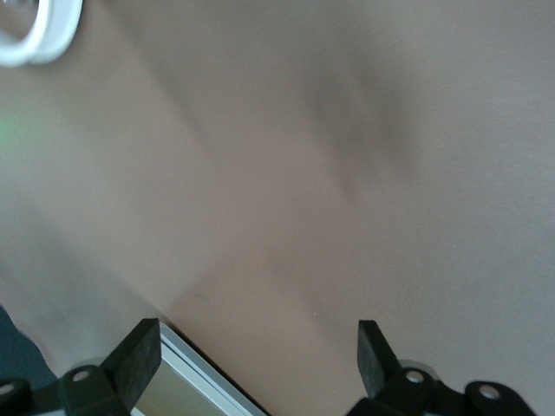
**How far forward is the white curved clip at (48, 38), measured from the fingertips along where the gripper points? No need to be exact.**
9 cm along the approach axis.

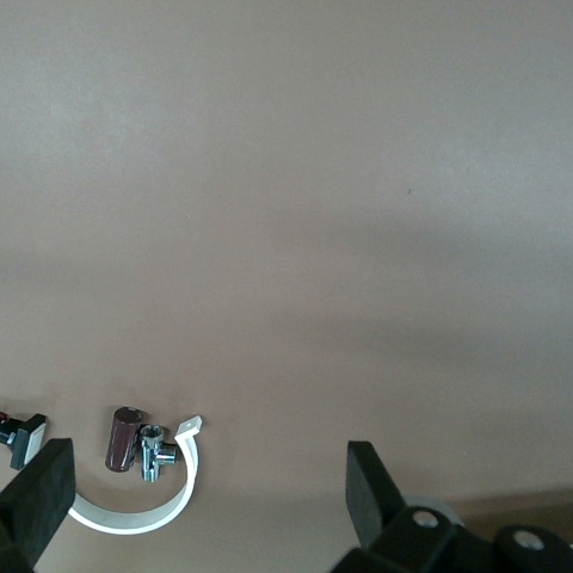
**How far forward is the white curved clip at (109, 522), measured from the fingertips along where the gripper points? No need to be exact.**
33 cm along the approach axis.

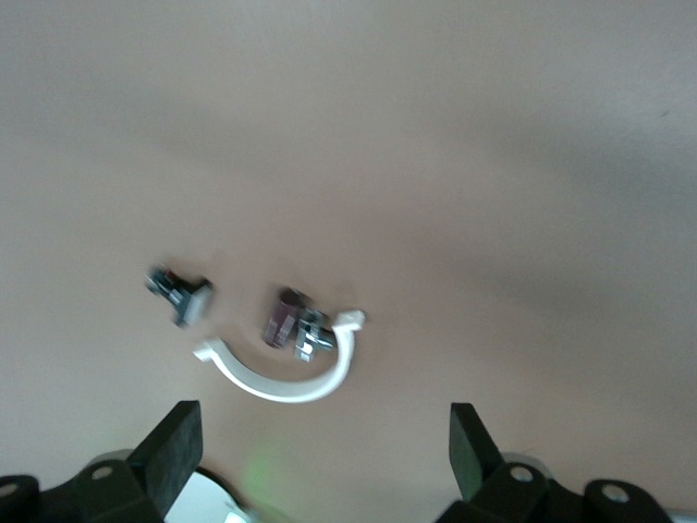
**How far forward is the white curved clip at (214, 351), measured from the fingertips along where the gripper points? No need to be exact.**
31 cm along the approach axis.

